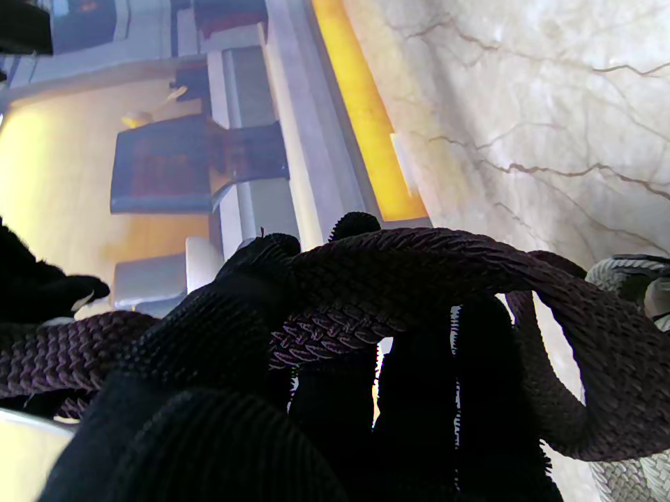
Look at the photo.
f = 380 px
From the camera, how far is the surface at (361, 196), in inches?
The distance from the camera to the surface at (361, 196) is 21.5 inches.
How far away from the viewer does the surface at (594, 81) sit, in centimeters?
The distance from the camera to the surface at (594, 81) is 20.8 centimeters.
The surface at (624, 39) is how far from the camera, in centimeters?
From the viewpoint of this photo, the surface at (624, 39) is 18.4 centimeters away.
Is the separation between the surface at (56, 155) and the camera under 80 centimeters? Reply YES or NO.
YES.
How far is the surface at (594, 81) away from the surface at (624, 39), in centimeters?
Taking depth into account, the surface at (594, 81) and the surface at (624, 39) are 2.5 centimeters apart.
